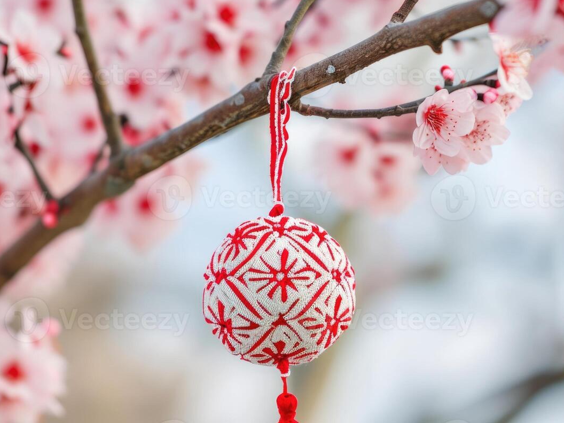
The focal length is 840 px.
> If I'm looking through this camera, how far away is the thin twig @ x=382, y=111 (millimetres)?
The depth is 319 mm.
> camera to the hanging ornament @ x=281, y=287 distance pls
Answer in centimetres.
33.4 cm from the camera.
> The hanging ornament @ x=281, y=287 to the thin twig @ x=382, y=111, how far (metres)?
I get 0.080 m.
